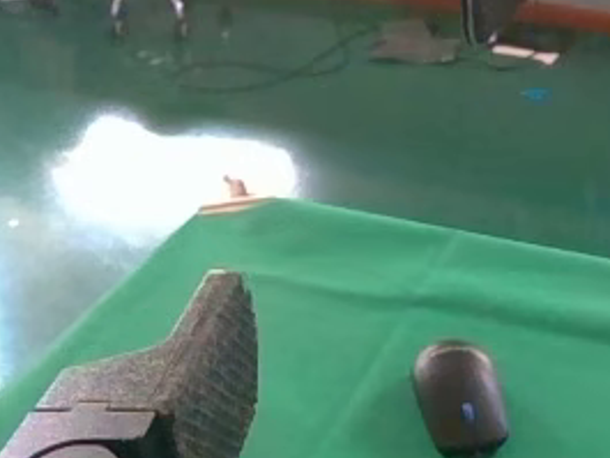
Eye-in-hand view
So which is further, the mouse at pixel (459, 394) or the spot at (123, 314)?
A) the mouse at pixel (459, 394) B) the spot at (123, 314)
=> B
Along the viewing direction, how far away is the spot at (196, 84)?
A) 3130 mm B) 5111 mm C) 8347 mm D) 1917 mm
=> A
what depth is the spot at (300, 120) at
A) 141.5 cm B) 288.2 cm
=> B
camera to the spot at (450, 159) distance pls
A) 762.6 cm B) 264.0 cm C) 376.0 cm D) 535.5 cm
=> B
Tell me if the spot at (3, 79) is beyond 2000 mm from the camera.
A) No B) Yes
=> B
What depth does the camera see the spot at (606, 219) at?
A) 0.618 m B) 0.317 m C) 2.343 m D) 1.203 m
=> C
